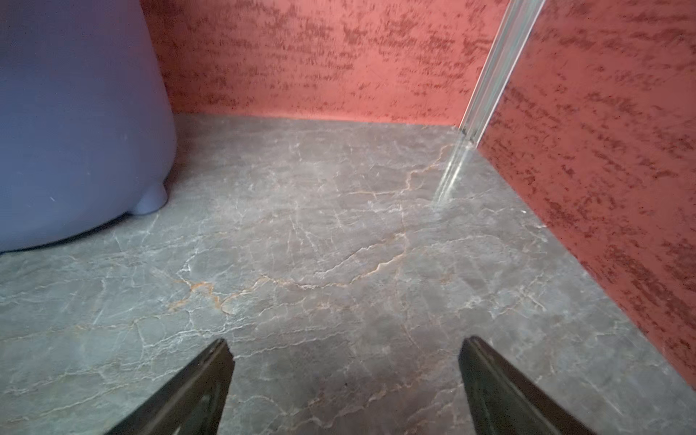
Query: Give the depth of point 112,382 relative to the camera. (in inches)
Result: The camera is 5.8 in from point 112,382.
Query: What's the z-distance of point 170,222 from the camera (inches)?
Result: Looks like 9.3 in.
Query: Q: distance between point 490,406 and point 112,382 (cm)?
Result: Close to 20.3 cm.
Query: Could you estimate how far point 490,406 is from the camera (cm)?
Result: Point 490,406 sits about 8.0 cm away.
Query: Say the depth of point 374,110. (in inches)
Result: It's 17.7 in away.
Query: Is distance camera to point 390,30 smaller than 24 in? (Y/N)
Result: Y.
